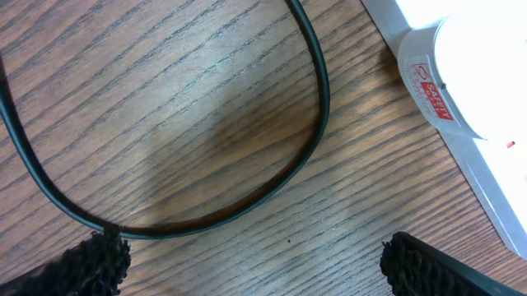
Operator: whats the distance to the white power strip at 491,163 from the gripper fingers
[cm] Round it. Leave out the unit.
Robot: 11
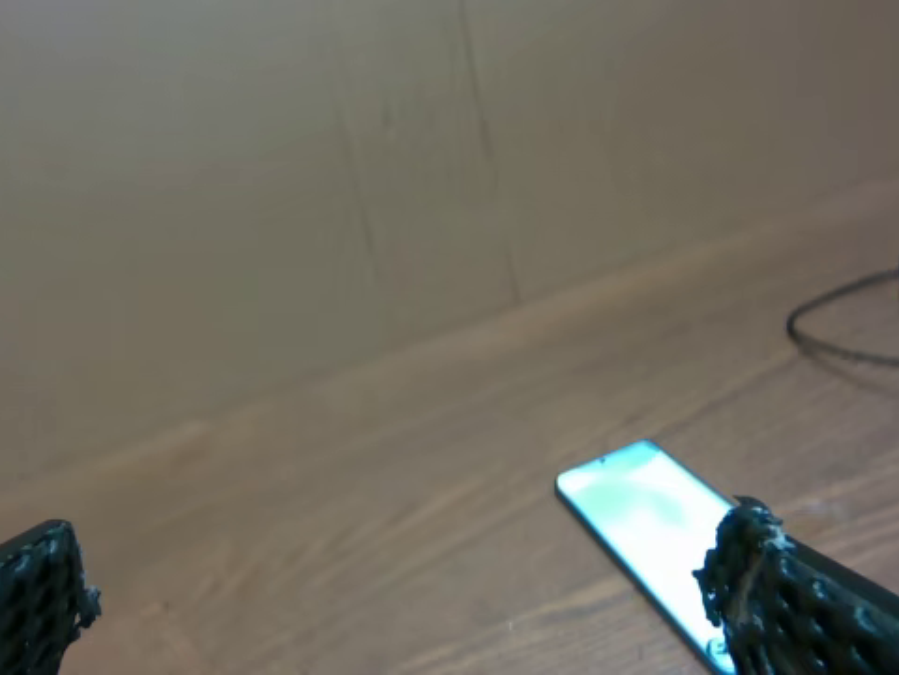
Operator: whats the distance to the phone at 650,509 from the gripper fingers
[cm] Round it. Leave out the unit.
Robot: 32
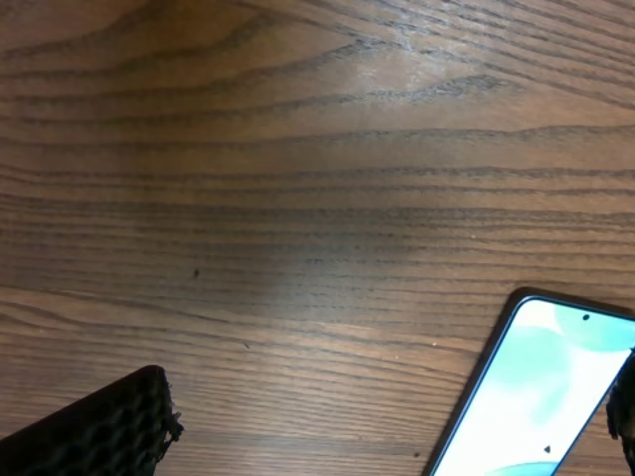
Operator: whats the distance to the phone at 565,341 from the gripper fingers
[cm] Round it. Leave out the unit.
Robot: 15
